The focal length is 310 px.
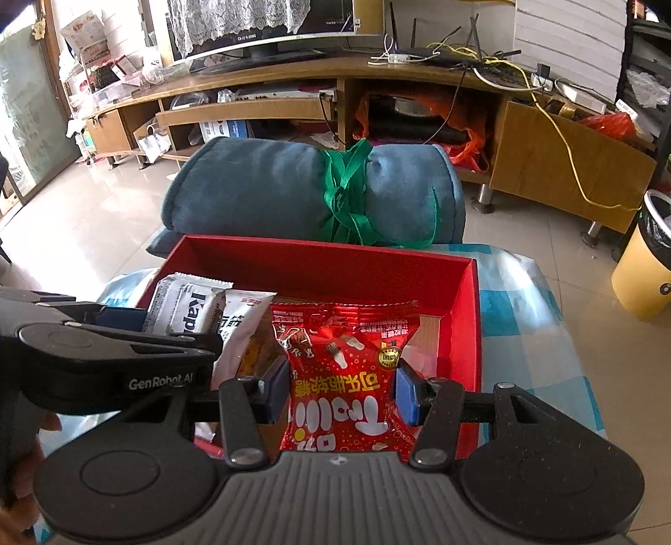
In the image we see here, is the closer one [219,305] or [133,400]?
[133,400]

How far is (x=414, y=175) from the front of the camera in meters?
0.350

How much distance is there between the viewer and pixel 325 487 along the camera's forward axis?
0.158 feet

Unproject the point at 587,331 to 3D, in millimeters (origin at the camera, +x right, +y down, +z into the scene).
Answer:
(589, 94, 558)

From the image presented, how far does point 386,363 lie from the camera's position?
0.130 meters

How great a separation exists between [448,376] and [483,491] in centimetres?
21.2

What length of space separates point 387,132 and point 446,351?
26.25 inches

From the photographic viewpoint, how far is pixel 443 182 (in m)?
0.341

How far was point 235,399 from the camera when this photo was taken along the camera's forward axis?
3.20 inches

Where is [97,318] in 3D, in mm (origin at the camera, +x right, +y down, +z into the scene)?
(-150, 17, 153)

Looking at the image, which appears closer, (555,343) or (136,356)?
(136,356)

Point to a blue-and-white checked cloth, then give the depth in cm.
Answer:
(516, 302), 28.4 cm

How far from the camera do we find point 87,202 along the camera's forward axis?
1196mm

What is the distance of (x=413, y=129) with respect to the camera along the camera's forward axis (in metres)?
0.718

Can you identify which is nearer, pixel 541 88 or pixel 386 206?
pixel 386 206

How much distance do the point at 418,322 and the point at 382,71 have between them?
0.716 metres

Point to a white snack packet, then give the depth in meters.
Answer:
(241, 331), 0.237 meters

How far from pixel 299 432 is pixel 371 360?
44mm

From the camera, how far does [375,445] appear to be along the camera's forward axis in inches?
4.77

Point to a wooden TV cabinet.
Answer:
(336, 97)

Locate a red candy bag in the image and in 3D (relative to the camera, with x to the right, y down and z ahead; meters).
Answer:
(344, 377), at (0.003, 0.037, 0.132)
